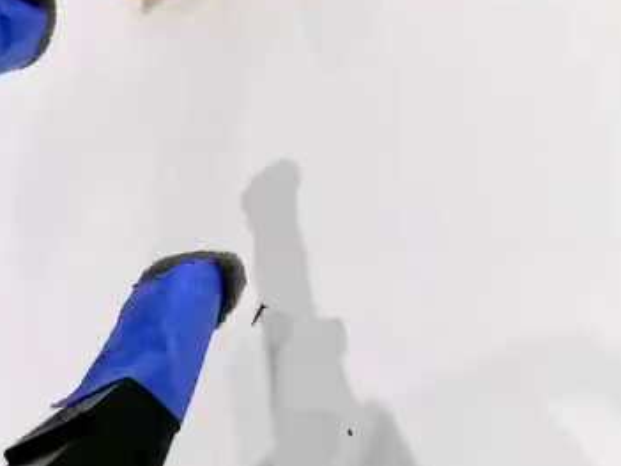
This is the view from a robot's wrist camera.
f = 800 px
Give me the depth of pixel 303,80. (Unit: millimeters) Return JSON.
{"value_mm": 191}
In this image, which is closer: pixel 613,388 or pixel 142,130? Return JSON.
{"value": "pixel 613,388"}
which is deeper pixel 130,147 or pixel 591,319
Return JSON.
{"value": "pixel 130,147"}
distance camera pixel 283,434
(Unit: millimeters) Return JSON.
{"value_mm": 184}
